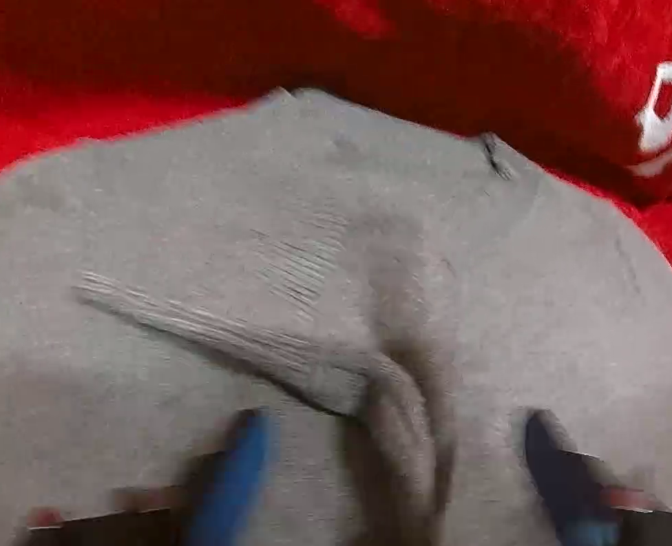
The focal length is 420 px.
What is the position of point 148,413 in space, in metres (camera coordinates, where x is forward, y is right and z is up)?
(0.126, -0.064, -0.045)

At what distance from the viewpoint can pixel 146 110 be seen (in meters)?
0.220

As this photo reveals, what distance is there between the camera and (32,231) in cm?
15.4

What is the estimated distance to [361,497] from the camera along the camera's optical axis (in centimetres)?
12.3

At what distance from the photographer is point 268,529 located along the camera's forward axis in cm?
11.3

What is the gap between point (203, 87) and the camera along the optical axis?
0.757 ft

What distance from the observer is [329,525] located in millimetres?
116

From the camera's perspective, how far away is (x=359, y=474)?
0.417 feet

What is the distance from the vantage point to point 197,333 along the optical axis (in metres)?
0.137

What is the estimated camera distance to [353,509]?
120 millimetres
